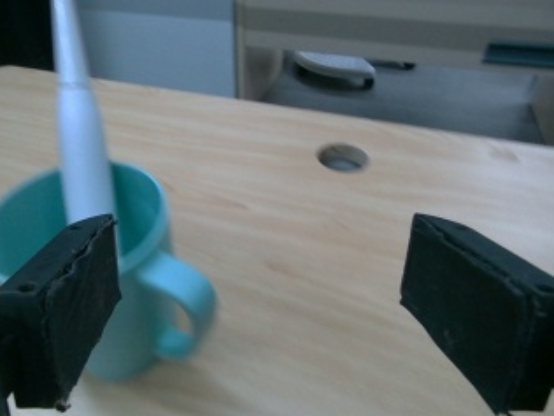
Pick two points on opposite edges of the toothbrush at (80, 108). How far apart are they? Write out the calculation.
True size: about 1.9 cm
Edges: (58, 112), (98, 106)
Size in the image = sqrt((98 - 58)^2 + (112 - 106)^2) = 40 px
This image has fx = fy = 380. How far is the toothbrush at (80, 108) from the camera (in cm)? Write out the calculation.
Distance from the camera = focal length * true size / size in the image = 380 * 1.9 / 40 = 18.1 cm
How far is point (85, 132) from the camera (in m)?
0.186
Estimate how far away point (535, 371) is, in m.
0.063
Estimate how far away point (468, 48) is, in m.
1.160
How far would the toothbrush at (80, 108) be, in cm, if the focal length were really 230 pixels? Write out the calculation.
Distance from the camera = focal length * true size / size in the image = 230 * 1.9 / 40 = 10.9 cm
